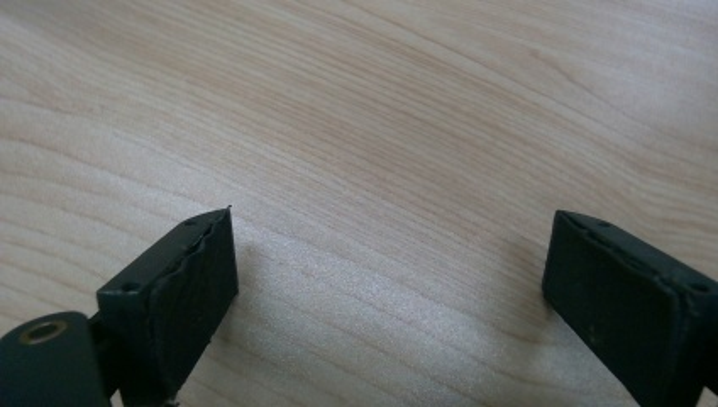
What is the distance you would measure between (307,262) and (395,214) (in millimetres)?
29

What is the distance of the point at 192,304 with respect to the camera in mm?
68

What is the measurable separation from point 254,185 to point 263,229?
0.015 meters

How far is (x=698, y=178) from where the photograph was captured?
11.6 cm

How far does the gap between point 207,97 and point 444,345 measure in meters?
0.107

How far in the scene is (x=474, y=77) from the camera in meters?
0.130

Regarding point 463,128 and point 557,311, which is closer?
point 557,311

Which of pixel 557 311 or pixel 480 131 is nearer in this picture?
pixel 557 311

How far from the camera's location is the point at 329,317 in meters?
0.097

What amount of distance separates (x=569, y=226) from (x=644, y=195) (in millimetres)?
57

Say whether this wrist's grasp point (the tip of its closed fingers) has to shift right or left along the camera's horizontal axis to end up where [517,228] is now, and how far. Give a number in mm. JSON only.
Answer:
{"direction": "right", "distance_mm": 38}

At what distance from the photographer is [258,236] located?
0.106m

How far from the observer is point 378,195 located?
0.111 metres

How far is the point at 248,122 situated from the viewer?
120mm

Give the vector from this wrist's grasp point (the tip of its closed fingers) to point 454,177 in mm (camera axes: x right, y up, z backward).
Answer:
(21, 15, -2)

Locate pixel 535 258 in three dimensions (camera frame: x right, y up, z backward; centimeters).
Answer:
(5.1, -1.6, -10.5)

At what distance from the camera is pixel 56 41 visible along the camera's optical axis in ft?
0.431

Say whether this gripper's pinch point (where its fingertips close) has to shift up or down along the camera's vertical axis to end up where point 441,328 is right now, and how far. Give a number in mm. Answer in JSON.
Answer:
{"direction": "down", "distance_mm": 26}

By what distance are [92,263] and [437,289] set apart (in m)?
0.096

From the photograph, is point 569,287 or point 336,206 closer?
point 569,287

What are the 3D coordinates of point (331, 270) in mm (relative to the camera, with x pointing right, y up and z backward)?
(-8, -19, -102)

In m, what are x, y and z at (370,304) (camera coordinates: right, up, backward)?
(0.003, -0.027, -0.099)

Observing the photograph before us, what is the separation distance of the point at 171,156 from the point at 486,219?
9.9cm

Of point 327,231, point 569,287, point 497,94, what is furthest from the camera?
point 497,94

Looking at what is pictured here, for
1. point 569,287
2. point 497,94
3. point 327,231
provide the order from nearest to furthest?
point 569,287
point 327,231
point 497,94

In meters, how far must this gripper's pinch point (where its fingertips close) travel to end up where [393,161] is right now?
0.020

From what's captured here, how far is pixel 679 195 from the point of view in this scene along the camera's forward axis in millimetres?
114
